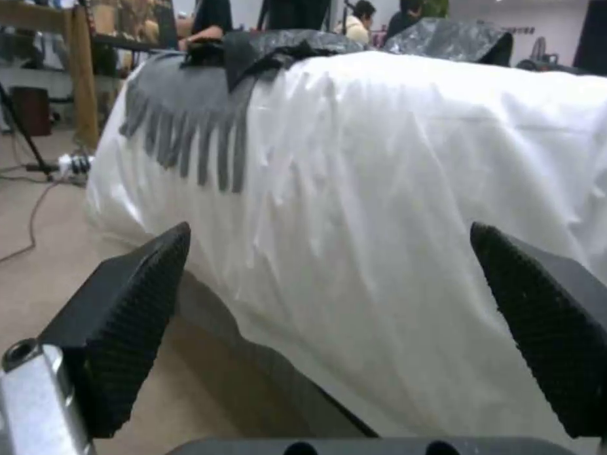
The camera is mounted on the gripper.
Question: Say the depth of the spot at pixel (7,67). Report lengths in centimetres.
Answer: 245.4

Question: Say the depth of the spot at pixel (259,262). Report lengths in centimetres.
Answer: 43.2

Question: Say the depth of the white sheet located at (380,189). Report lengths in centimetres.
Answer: 31.9

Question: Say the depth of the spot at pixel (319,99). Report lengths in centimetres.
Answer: 37.2

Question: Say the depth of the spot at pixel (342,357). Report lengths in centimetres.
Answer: 36.2

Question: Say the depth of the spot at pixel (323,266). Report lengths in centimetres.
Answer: 36.4

